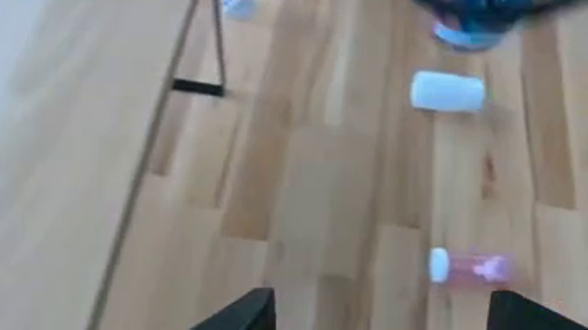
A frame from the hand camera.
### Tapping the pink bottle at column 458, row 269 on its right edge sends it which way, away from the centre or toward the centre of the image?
toward the centre

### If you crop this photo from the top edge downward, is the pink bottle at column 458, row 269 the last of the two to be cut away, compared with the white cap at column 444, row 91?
yes

